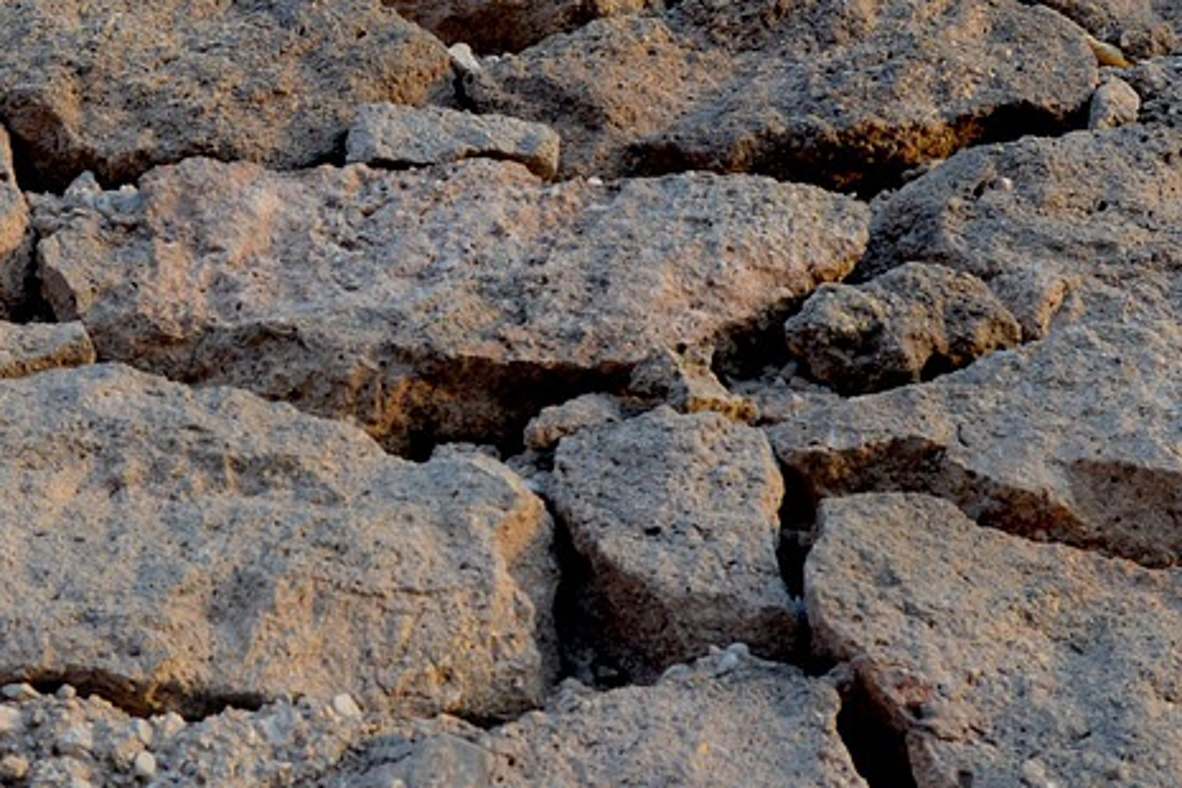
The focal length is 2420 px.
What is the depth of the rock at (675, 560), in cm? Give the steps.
Edge pixels: (650, 411), (687, 661)
Actual size ≈ 17.6 cm
Size in pixels = √((687 - 650)² + (661 - 411)²) = 253 px
Depth = focal length · actual size / size in pixels = 2420 · 17.6 / 253 = 168.3 cm
